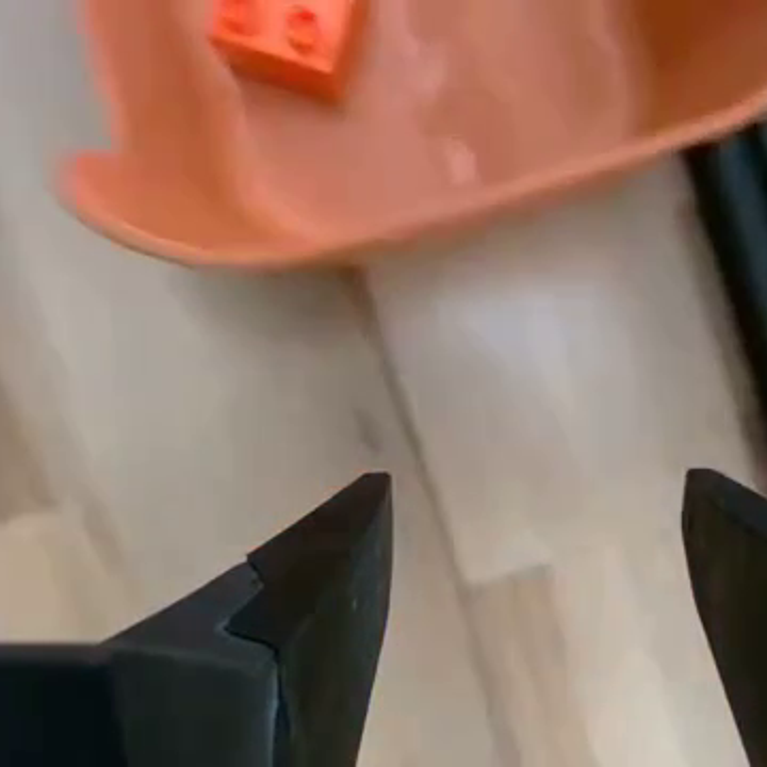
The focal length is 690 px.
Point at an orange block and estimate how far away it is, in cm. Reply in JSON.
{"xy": [284, 41], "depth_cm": 16.9}
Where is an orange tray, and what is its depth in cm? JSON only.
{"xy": [516, 96], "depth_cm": 19.0}
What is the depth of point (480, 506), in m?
0.194
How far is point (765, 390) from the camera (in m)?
0.194
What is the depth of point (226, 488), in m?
0.191
